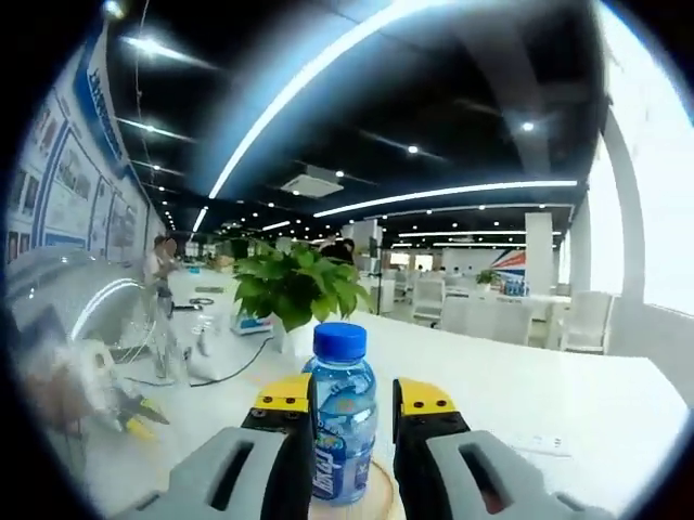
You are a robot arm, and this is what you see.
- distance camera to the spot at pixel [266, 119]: 2.06 m
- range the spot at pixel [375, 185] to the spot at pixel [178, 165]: 3.84 m
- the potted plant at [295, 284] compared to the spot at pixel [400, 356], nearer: the potted plant at [295, 284]
